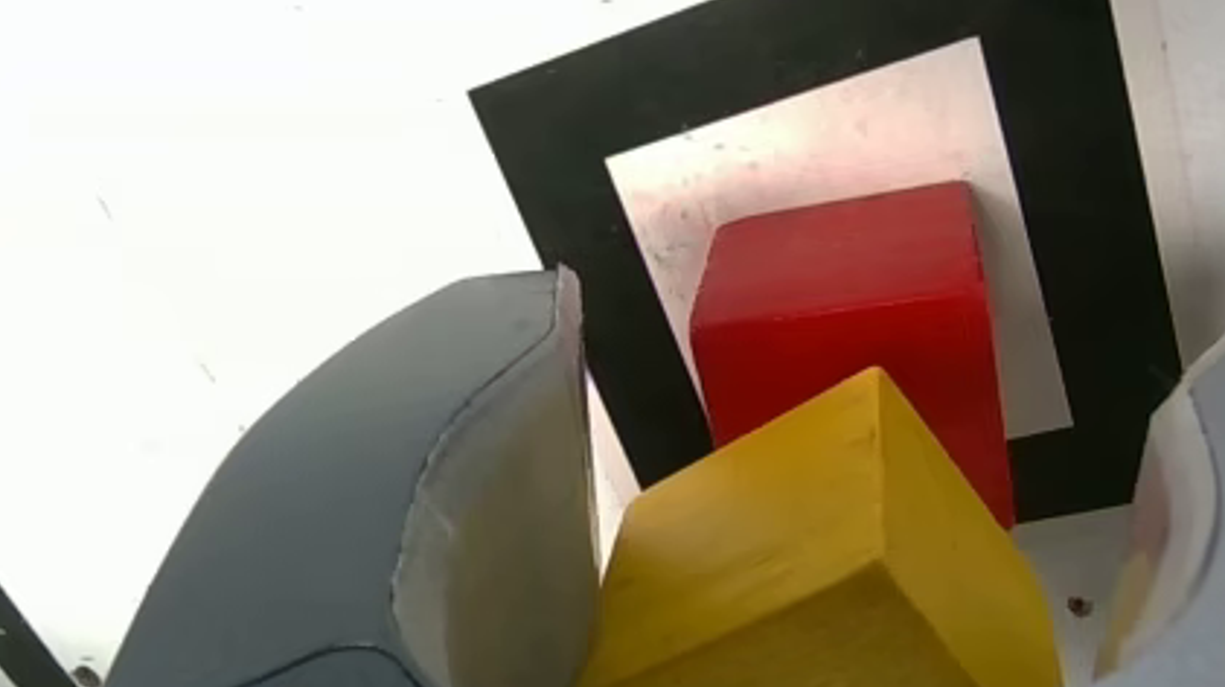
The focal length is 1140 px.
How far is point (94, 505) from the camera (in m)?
0.259
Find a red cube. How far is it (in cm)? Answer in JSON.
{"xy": [830, 292], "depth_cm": 15.6}
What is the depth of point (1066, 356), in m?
0.189
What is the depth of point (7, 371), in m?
0.245
